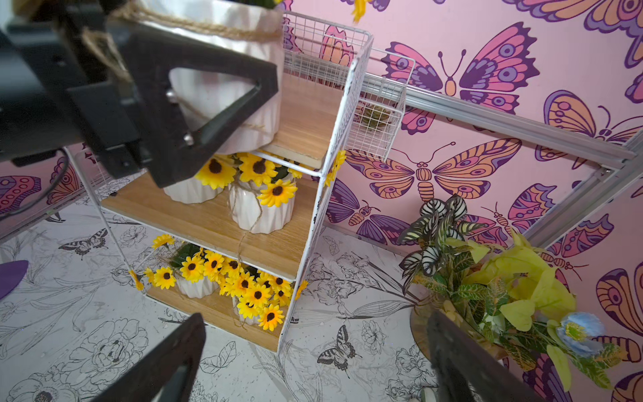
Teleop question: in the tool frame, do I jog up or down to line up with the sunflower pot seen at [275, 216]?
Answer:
It's down.
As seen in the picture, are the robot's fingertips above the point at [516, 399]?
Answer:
Yes.
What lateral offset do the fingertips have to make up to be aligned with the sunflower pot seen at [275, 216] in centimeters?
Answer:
5.6 centimetres to the left, approximately.
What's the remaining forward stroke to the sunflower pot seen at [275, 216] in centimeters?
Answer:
Roughly 19.9 centimetres.
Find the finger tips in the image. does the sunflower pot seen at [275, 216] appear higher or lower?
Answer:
The sunflower pot seen at [275, 216] is higher in the image.
